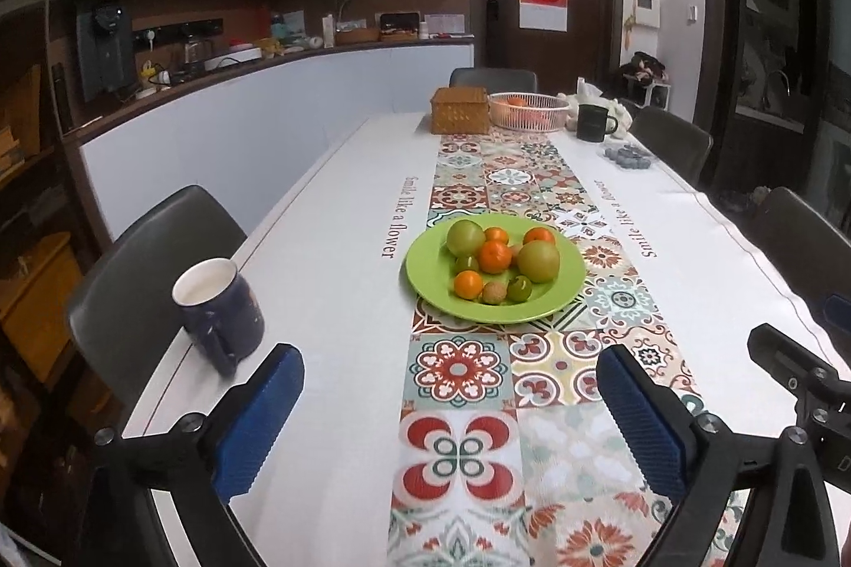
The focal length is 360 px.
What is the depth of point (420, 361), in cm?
34.3
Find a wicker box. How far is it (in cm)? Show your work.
Position in the image: (459, 109)
Edge pixels: (431, 110), (488, 110)
Size in the image = 488 - 431 = 57 px
Physical size ~ 15.6 cm
Depth = focal length * physical size / size in the image = 360 * 15.6 / 57 = 98.5 cm
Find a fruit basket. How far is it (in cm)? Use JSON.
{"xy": [524, 111], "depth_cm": 96.7}
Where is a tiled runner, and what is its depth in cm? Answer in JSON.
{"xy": [524, 503], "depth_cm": 21.9}
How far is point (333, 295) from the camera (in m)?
0.428
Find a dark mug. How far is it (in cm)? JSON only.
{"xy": [223, 319], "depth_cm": 29.9}
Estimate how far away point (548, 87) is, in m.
2.330
